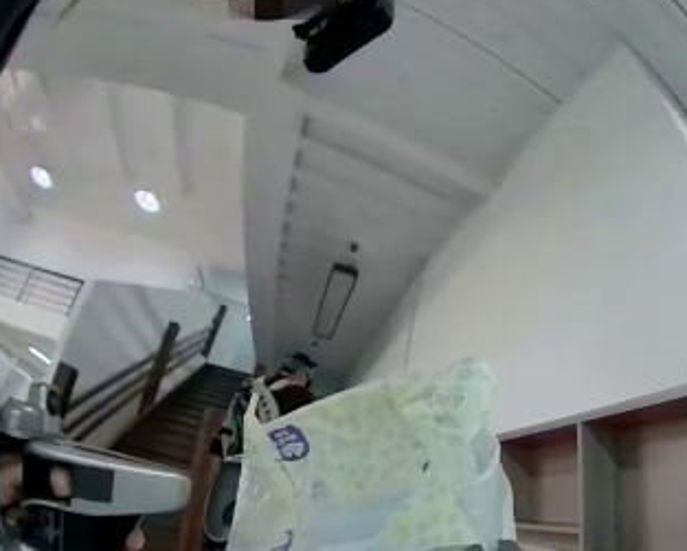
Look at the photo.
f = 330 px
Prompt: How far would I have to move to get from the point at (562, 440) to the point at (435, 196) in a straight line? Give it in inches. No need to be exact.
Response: 82

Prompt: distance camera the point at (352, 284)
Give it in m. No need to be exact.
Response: 2.99

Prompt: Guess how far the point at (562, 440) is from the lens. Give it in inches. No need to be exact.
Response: 25

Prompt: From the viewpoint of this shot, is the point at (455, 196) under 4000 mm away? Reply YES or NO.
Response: YES

